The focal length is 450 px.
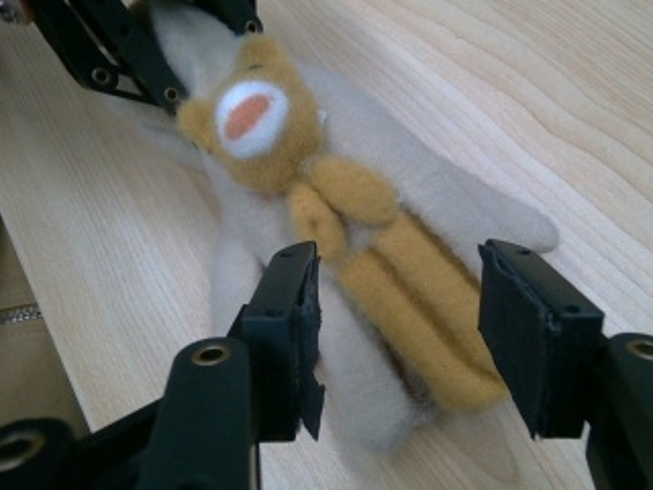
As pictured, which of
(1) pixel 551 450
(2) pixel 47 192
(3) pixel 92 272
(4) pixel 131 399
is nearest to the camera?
(1) pixel 551 450

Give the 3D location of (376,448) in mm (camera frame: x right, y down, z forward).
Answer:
(18, 71, 153)

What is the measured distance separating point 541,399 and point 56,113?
0.259 metres

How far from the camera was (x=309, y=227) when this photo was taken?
0.168m

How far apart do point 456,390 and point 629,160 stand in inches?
5.06

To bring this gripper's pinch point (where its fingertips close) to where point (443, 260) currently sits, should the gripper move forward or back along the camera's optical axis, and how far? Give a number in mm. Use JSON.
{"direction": "forward", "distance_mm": 45}

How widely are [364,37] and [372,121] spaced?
2.99 inches

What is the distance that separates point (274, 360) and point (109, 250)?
158 millimetres

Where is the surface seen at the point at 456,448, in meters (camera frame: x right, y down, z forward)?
(0.045, 0.071, 0.151)

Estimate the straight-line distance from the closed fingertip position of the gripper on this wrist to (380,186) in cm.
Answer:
6.0

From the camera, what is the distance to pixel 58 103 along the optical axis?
0.790 feet

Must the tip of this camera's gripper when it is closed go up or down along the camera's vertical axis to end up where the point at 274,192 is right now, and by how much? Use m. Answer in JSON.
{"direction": "up", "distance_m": 0.027}

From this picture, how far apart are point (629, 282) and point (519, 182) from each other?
0.193 ft

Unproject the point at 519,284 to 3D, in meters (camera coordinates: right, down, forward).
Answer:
(0.035, 0.007, 0.079)

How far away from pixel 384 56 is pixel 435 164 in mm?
83

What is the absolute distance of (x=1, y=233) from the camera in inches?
8.76

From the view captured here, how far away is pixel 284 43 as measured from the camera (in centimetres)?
23.5

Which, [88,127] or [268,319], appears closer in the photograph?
[268,319]

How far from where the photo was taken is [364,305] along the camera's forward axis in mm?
160

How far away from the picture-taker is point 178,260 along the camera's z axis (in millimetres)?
196

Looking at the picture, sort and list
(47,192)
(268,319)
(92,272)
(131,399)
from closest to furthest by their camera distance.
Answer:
(268,319)
(131,399)
(92,272)
(47,192)

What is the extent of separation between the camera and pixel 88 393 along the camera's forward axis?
0.180 metres

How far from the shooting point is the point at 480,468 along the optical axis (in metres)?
0.148

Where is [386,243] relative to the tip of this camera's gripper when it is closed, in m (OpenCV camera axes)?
(0.004, -0.007, 0.050)

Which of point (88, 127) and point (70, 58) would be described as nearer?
point (70, 58)

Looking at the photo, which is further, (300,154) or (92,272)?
(92,272)

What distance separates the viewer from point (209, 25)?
0.574 ft
